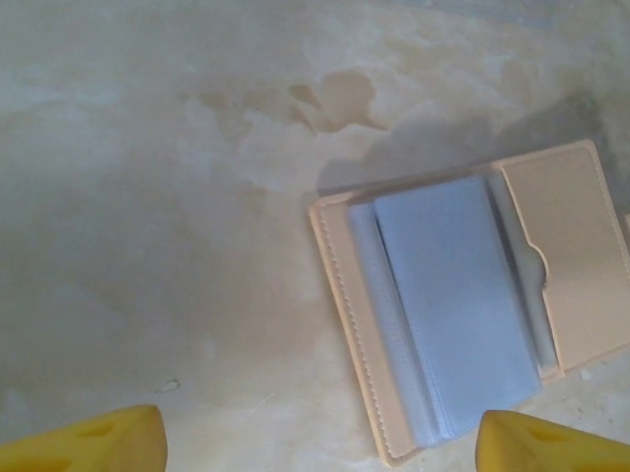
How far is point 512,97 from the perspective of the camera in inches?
9.81

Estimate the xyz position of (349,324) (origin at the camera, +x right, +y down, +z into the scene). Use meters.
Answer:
(0.013, 0.034, 0.188)

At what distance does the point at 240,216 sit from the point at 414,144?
8.8 cm

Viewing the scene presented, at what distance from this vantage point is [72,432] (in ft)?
0.254

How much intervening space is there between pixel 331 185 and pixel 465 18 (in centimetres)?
12.2

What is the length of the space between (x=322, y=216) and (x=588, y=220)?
0.139 metres

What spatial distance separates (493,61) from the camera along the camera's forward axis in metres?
0.248

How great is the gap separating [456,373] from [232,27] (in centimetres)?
16.1

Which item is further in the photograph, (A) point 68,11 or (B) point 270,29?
(B) point 270,29

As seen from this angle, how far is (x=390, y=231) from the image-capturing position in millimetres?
191

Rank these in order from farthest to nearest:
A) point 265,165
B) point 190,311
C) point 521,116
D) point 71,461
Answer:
point 521,116, point 265,165, point 190,311, point 71,461

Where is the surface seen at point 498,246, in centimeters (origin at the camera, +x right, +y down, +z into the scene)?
(8.1, 0.5, 21.3)

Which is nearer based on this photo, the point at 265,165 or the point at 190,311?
the point at 190,311

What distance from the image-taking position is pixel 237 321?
17.1 centimetres

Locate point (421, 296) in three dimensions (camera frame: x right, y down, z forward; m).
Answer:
(0.042, 0.024, 0.192)

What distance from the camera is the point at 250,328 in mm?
172

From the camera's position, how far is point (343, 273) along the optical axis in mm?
191

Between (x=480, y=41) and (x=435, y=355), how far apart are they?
0.159m

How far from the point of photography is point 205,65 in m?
0.183

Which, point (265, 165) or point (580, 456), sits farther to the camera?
point (265, 165)

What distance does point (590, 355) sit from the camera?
0.229 meters

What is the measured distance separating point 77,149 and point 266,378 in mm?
99

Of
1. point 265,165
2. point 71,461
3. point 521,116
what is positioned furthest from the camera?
point 521,116
